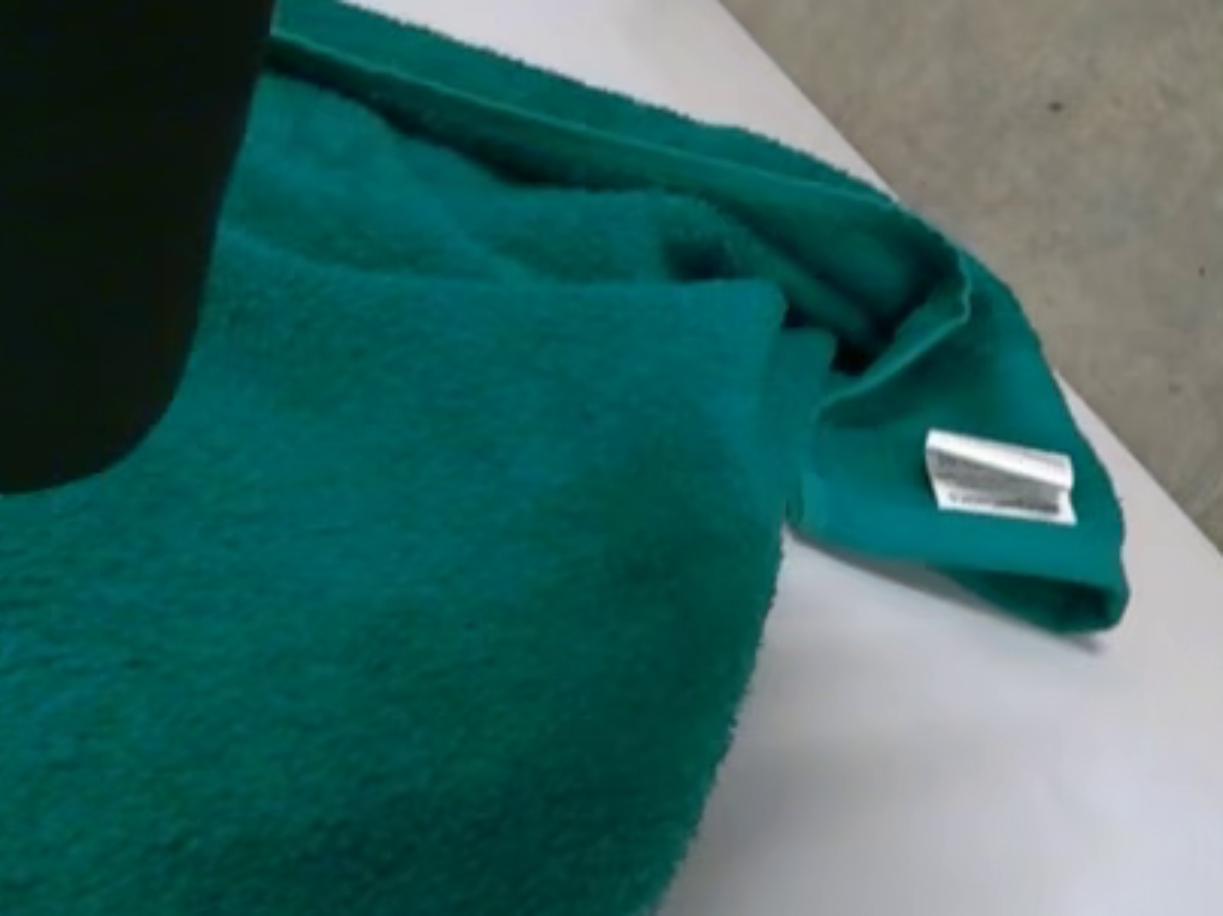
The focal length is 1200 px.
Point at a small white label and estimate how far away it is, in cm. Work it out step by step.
Position in the image: (999, 477)
Opposite edges: (926, 468), (1073, 486)
Span in pixels = √((1073 - 926)² + (486 - 468)²) = 148 px
Physical span ≈ 4.4 cm
Distance = focal length × physical span / span in pixels = 1200 × 4.4 / 148 = 35.7 cm
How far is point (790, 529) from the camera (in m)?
0.331
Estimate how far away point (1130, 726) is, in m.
0.363
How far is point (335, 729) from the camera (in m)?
0.191
